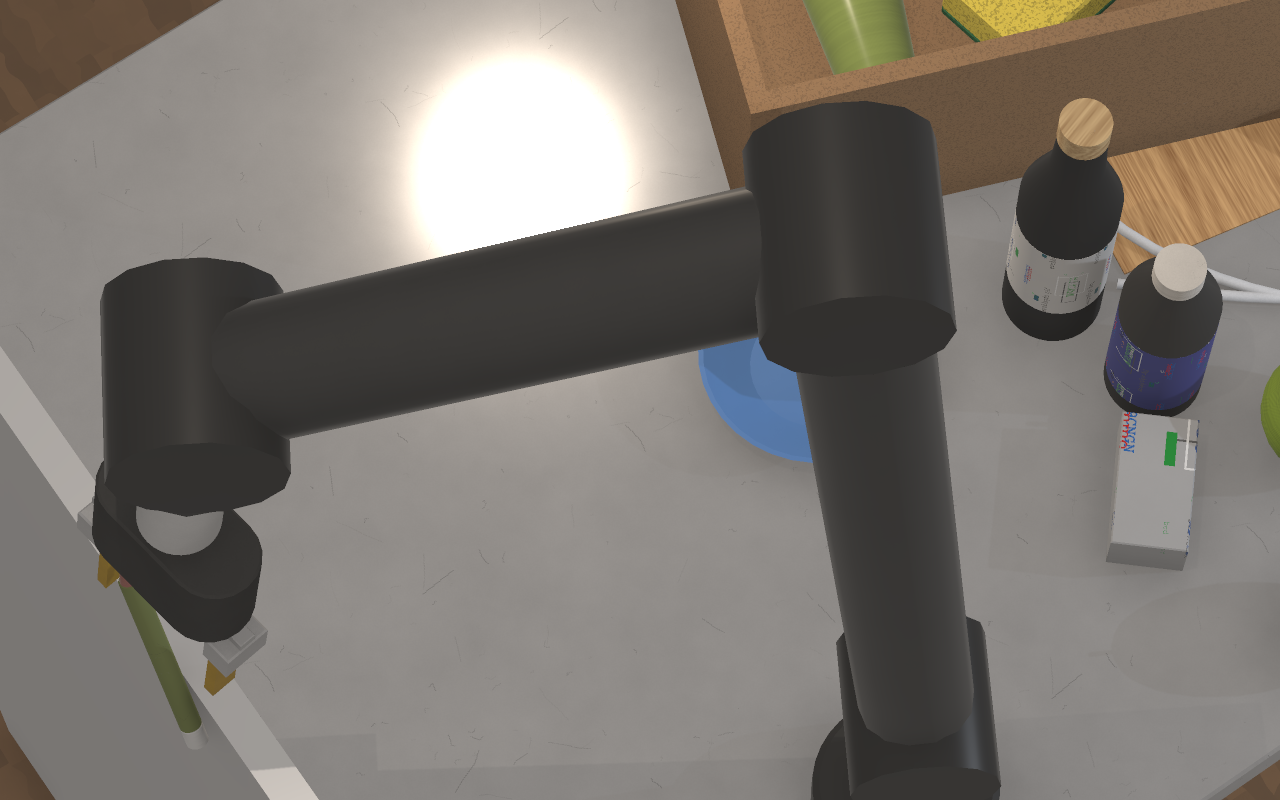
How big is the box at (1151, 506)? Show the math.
True size ≈ 8.9 cm
Opposite edges: (1146, 566), (1159, 416)
Size in pixels = √((1159 − 1146)² + (566 − 416)²) = 151 px
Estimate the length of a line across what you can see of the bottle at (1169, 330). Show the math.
True size ≈ 5.8 cm
Opposite edges: (1115, 317), (1213, 342)
Size in pixels = √((1213 − 1115)² + (342 − 317)²) = 101 px
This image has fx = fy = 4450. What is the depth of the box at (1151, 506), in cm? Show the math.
Distance = focal length × true size ÷ size in pixels = 4450 × 8.9 ÷ 151 = 262.3 cm
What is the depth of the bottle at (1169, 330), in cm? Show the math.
Distance = focal length × true size ÷ size in pixels = 4450 × 5.8 ÷ 101 = 255.5 cm
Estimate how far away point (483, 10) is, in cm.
274.7
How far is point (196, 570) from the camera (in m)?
2.07
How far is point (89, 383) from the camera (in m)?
2.65
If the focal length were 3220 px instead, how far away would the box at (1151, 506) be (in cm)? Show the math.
Distance = focal length × true size ÷ size in pixels = 3220 × 8.9 ÷ 151 = 189.8 cm
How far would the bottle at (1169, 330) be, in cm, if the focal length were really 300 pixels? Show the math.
Distance = focal length × true size ÷ size in pixels = 300 × 5.8 ÷ 101 = 17.2 cm
